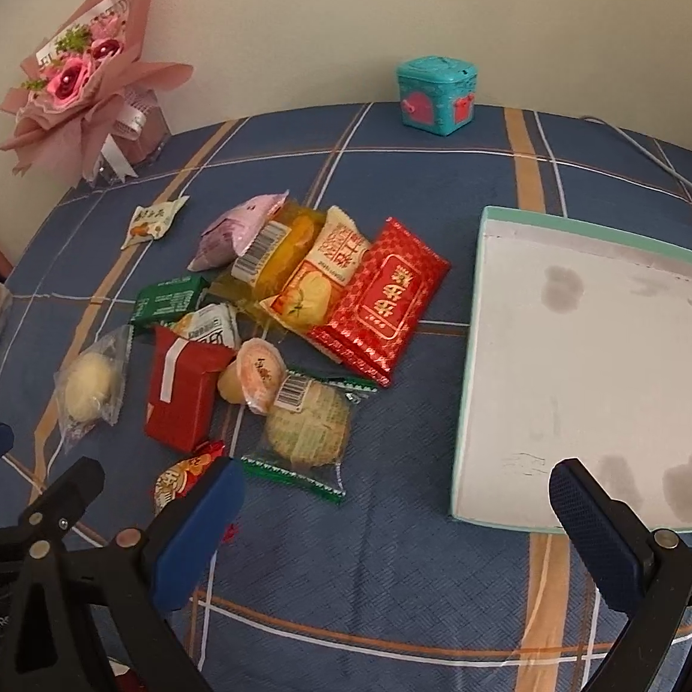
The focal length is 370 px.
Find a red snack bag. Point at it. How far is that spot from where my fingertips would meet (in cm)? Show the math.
Where the fingertips would meet: pixel (396, 453), depth ≈ 12.9 cm
Red snack bag: pixel (375, 317), depth ≈ 23.8 cm
Forward = object depth − fingertip depth = 23.8 − 12.9 = 10.9 cm
Right of the fingertips ≈ -1.3 cm
Down from the fingertips ≈ -5.9 cm
Straight-line distance = √(forward² + right² + down²) = √(10.9² + (-1.3)² + (-5.9)²) = 12.5 cm
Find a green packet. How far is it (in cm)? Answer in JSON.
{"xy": [305, 438], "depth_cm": 20.4}
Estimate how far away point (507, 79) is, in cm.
39.3
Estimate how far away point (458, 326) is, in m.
0.256
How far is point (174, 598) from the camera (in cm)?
5.6
